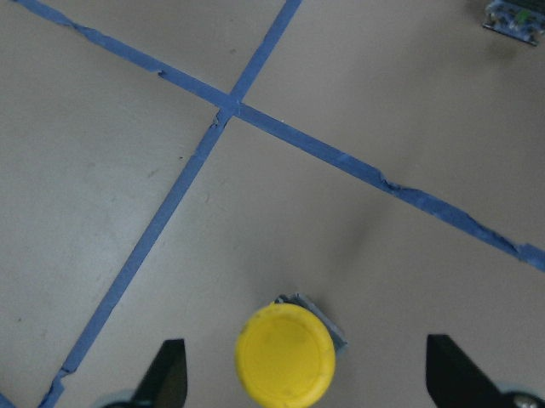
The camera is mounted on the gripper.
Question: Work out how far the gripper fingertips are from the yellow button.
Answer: ~1.4 centimetres

